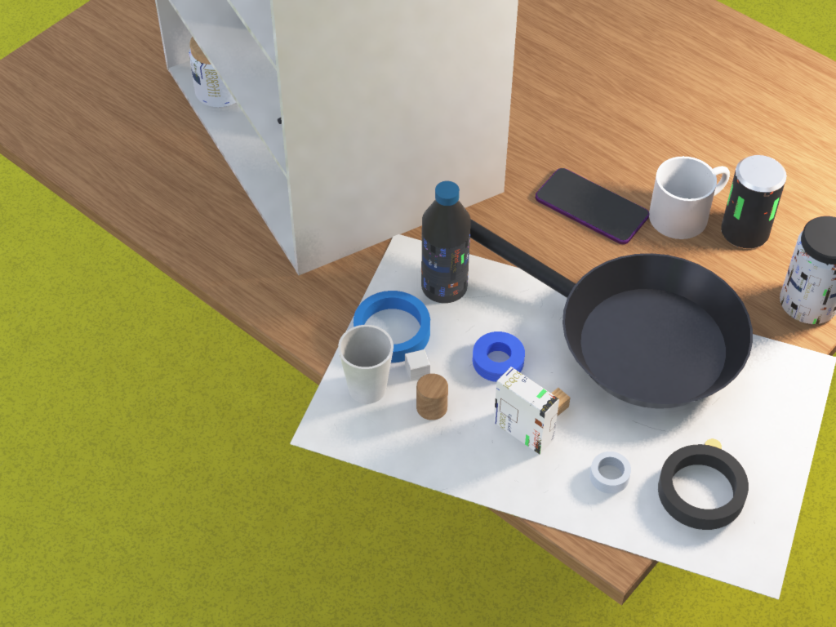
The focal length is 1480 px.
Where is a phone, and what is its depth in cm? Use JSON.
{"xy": [592, 206], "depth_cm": 204.3}
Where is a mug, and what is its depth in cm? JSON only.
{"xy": [687, 186], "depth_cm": 204.5}
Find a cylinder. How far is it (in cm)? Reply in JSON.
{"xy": [432, 397], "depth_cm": 179.6}
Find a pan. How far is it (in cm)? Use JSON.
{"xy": [646, 324], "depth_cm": 192.1}
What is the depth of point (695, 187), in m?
2.039
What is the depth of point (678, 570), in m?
2.589
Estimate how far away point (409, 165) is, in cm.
192.3
